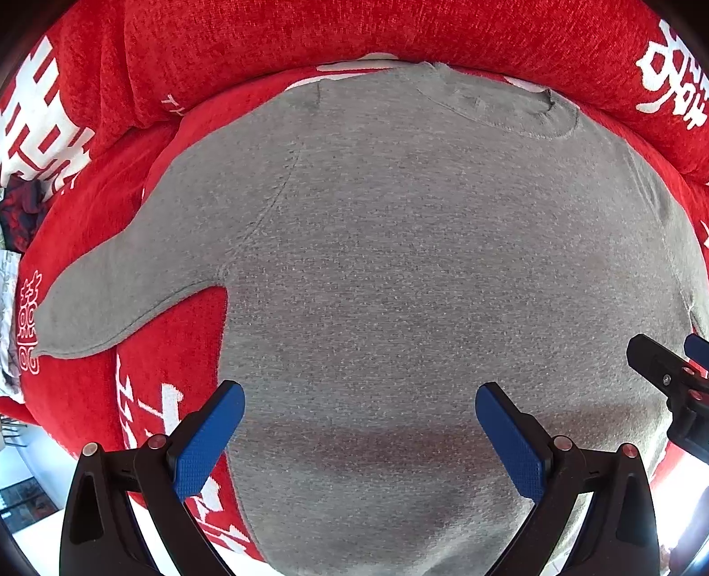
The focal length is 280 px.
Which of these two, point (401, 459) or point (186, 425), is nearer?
point (186, 425)

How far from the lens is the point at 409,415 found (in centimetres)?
14.1

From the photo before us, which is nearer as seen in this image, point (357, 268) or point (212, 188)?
point (357, 268)

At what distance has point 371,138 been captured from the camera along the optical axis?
0.181 metres

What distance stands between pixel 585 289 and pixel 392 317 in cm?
13.2

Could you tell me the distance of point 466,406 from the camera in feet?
0.443

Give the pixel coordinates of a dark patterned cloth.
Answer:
[19, 212]

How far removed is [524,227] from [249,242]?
185 mm

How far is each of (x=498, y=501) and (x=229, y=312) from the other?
0.717 feet

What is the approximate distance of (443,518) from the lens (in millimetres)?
119

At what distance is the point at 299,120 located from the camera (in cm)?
19.4

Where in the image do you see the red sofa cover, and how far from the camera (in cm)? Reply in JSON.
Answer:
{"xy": [145, 401], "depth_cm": 19.1}

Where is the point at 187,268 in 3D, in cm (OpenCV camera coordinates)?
(-13.3, -1.7, 19.2)

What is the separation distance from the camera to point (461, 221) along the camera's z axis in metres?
0.161

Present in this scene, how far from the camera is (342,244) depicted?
6.66 inches

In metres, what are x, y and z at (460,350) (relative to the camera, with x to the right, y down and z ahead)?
(0.060, 0.035, 0.145)

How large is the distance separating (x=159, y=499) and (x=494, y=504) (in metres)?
0.176

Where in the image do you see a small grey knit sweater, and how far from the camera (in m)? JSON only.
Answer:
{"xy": [423, 275], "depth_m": 0.159}

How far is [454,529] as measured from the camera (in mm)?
116

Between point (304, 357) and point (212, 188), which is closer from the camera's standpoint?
point (304, 357)
